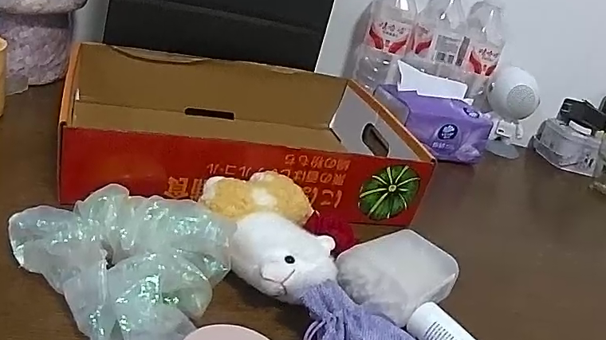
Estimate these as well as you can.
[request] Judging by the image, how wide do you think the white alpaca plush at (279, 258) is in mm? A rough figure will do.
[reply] 73 millimetres
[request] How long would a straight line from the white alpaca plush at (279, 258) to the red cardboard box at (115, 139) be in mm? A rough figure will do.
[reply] 161 millimetres
